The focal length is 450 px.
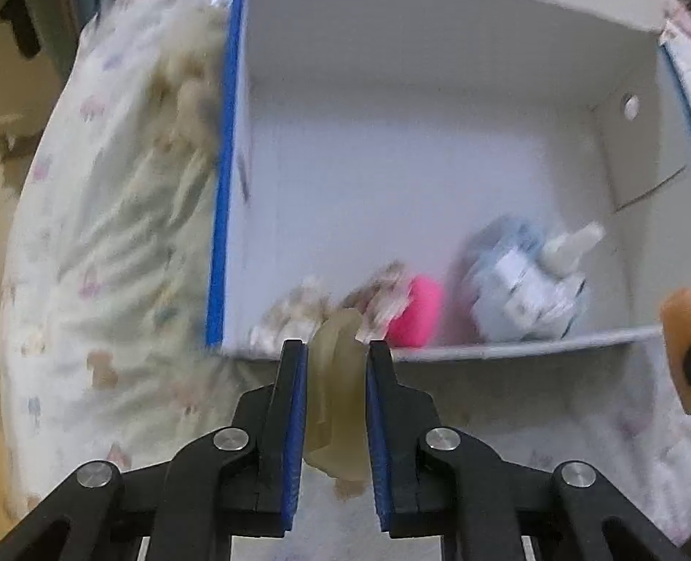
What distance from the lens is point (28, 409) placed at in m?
0.235

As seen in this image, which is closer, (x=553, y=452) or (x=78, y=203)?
(x=553, y=452)

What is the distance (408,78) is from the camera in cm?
34.0

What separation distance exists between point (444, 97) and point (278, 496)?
1.167ft

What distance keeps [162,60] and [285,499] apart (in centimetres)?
39.4

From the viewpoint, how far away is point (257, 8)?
254 millimetres

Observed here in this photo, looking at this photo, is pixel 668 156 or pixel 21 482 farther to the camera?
pixel 668 156

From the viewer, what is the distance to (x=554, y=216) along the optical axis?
34.4 centimetres

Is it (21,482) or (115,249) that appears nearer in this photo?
(21,482)

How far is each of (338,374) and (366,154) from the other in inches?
9.28

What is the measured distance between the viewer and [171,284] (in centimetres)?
29.7

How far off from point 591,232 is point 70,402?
1.175 ft

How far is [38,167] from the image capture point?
0.316 m

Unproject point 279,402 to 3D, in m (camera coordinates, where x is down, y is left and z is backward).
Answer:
(0.027, 0.014, -0.095)

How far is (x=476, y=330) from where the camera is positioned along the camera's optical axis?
31.1cm

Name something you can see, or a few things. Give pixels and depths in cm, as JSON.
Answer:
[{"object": "box", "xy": [522, 348], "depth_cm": 19.9}, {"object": "bed", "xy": [107, 264], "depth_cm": 29.7}]

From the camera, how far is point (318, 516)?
24.5 centimetres

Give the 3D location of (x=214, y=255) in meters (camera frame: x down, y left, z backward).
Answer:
(-0.011, 0.058, -0.192)
